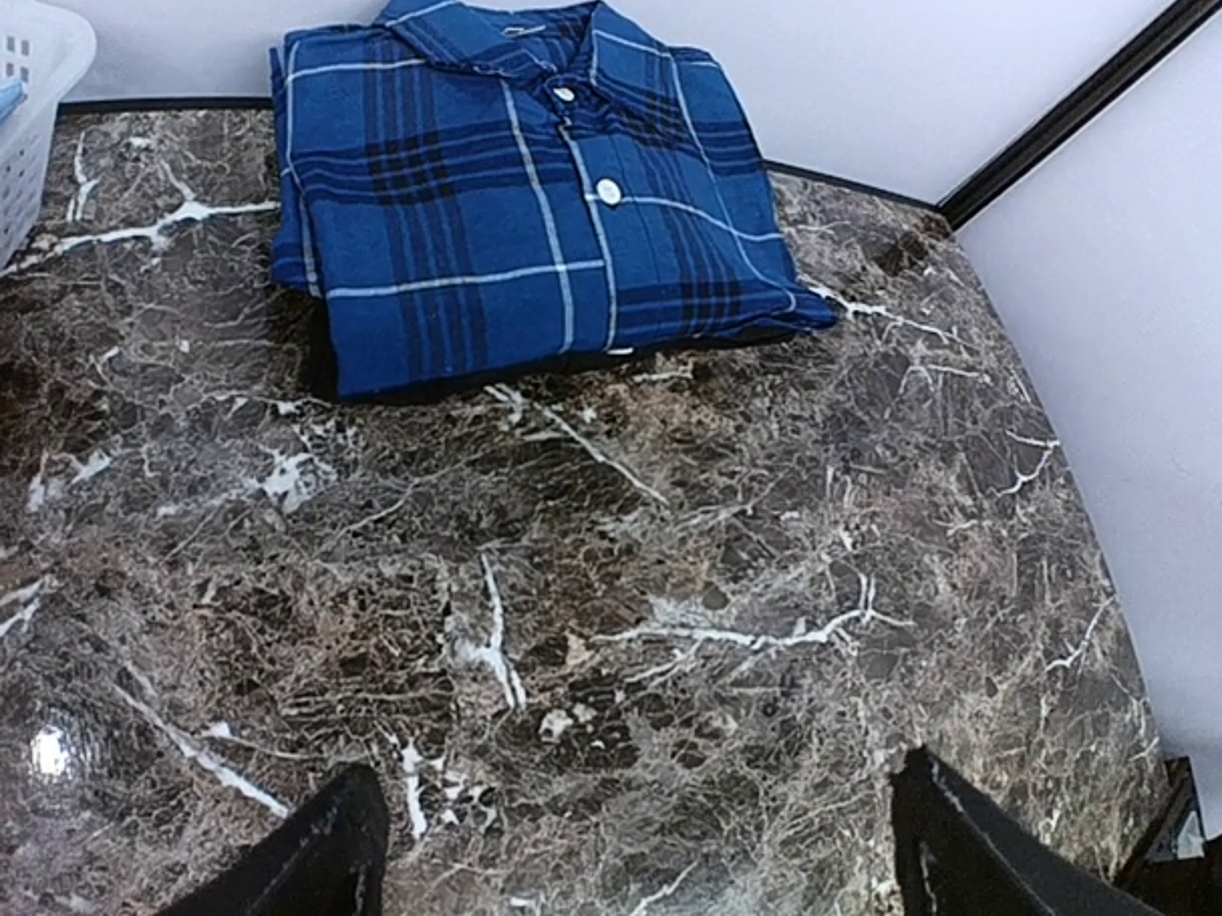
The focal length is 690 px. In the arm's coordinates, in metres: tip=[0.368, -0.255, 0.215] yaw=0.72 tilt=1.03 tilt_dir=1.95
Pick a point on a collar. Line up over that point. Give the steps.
Collar: at (453, 35)
Where the gripper would land: (403, 788)
Error right in the picture ≈ -0.052 m (as if seen from straight overhead; perspective puts the point's pixel right of the landing spot)
Error up in the picture ≈ 0.325 m
Picture right, in the arm's axes = (cos(yaw), sin(yaw)) = (cos(0.72), sin(0.72)) = (0.752, 0.659)
Picture up, in the arm's axes = (-sin(yaw), cos(yaw)) = (-0.659, 0.752)
Move = error right · picture right + error up · picture up = -0.052 · (0.752, 0.659) + 0.325 · (-0.659, 0.752) = (-0.253, 0.210) m
New position = tip + move = (0.368, -0.255) + (-0.253, 0.210) = (0.115, -0.045) m
Length of the move = √((-0.253)² + 0.210²) = 0.329 m
Lined up to begin with (within 0.02 m)? 0.329 ≥ 0.02, so no
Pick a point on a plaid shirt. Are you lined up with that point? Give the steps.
Plaid shirt: at (534, 186)
Where the gripper would land: (403, 788)
Error right in the picture ≈ 0.006 m
Error up in the picture ≈ 0.242 m
Picture right, in the arm's axes = (cos(yaw), sin(yaw)) = (cos(0.72), sin(0.72)) = (0.752, 0.659)
Picture up, in the arm's axes = (-sin(yaw), cos(yaw)) = (-0.659, 0.752)
Move = error right · picture right + error up · picture up = 0.006 · (0.752, 0.659) + 0.242 · (-0.659, 0.752) = (-0.155, 0.186) m
New position = tip + move = (0.368, -0.255) + (-0.155, 0.186) = (0.213, -0.069) m
Length of the move = √((-0.155)² + 0.186²) = 0.242 m
Lined up (within 0.02 m)? 0.242 ≥ 0.02, so no
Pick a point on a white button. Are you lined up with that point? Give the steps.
White button: at (606, 186)
Where the gripper would land: (403, 788)
Error right in the picture ≈ 0.037 m
Error up in the picture ≈ 0.248 m
Picture right, in the arm's axes = (cos(yaw), sin(yaw)) = (cos(0.72), sin(0.72)) = (0.752, 0.659)
Picture up, in the arm's axes = (-sin(yaw), cos(yaw)) = (-0.659, 0.752)
Move = error right · picture right + error up · picture up = 0.037 · (0.752, 0.659) + 0.248 · (-0.659, 0.752) = (-0.136, 0.211) m
New position = tip + move = (0.368, -0.255) + (-0.136, 0.211) = (0.232, -0.044) m
Length of the move = √((-0.136)² + 0.211²) = 0.251 m
Lined up (within 0.02 m)? 0.251 ≥ 0.02, so no
